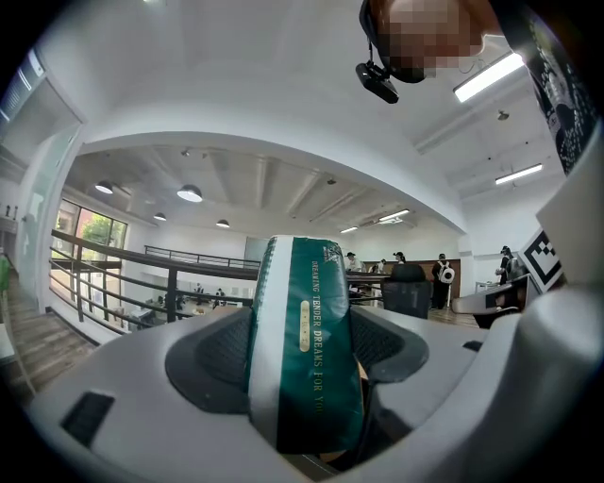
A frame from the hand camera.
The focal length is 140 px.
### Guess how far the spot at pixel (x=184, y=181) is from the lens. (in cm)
around 408.3 centimetres

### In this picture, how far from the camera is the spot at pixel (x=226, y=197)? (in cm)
around 543.7 centimetres

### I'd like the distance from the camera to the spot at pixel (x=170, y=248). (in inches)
around 193.6 inches

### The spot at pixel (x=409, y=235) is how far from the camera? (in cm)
around 456.5 centimetres

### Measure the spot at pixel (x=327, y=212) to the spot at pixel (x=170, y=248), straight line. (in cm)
around 705.4 centimetres

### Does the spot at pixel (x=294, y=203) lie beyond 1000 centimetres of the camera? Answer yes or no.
no

